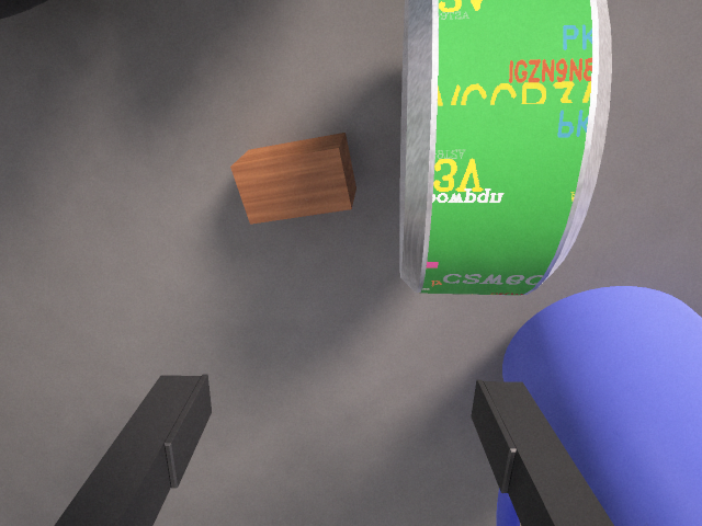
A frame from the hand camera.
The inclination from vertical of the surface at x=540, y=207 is 85 deg.
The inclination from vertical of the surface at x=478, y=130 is 75 deg.
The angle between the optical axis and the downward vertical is 31 deg.
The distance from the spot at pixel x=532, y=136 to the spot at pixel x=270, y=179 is 96 mm.
